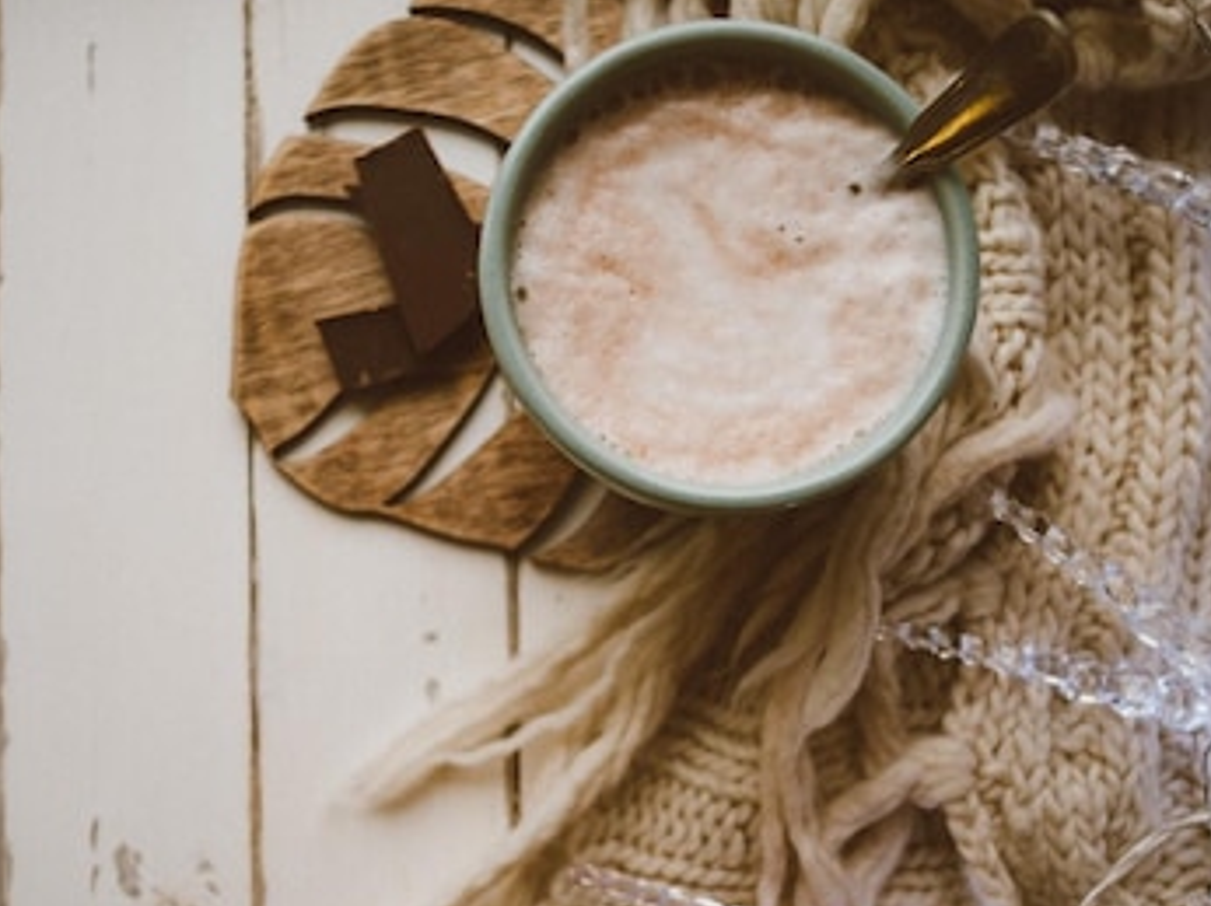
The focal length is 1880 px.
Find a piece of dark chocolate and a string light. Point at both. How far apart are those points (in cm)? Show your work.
Piece of dark chocolate: pixel (421, 239), depth ≈ 42.4 cm
String light: pixel (1160, 666), depth ≈ 41.6 cm
Offset across the image ≈ 19.0 cm
Depth offset = 42.4 − 41.6 = 0.8 cm
Distance = √(offset across the image² + depth offset²) = √(19.0² + 0.8²) = 19.0 cm
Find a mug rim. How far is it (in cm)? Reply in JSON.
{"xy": [575, 117], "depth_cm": 39.3}
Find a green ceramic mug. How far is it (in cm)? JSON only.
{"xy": [764, 341], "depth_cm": 39.7}
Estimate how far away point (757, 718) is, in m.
0.43
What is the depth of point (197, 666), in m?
0.44
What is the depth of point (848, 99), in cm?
39.8
